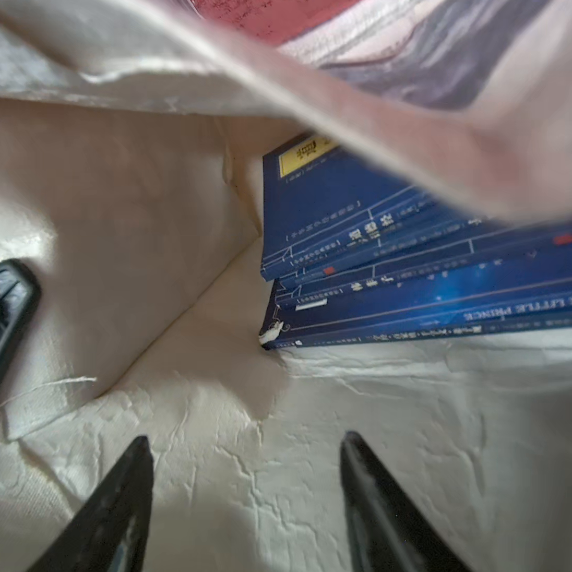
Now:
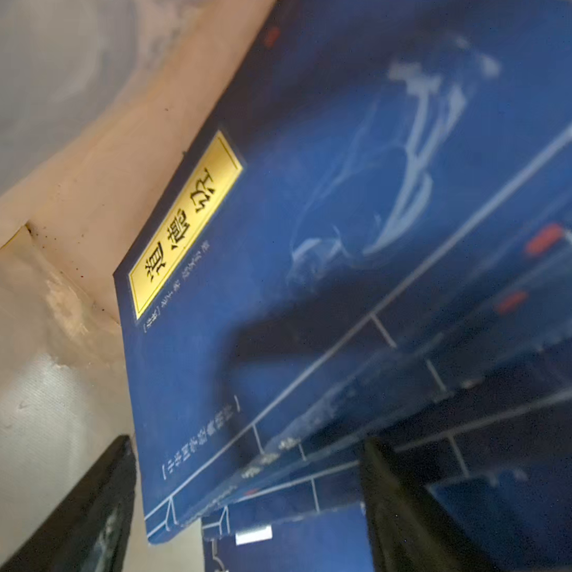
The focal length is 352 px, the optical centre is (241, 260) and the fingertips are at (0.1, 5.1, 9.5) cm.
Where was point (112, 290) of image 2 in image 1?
[258, 162]
